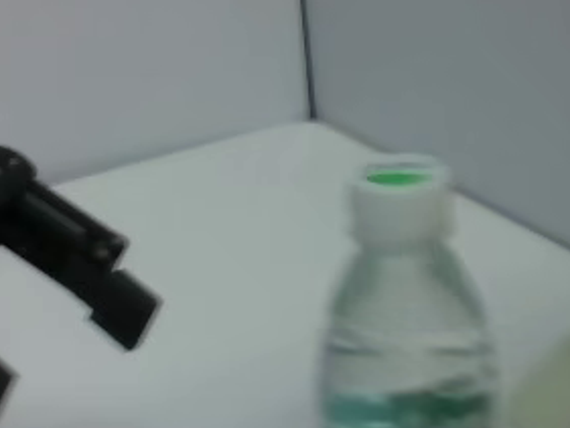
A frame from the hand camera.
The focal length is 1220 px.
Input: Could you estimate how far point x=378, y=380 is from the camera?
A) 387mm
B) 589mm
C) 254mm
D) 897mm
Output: A
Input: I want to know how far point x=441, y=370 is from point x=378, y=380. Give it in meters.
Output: 0.020m.
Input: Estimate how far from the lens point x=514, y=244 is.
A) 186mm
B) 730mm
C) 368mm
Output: B
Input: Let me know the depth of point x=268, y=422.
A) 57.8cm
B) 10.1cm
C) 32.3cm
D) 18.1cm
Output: A
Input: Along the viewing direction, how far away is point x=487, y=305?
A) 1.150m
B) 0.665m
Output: B
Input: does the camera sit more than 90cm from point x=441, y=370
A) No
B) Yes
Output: A
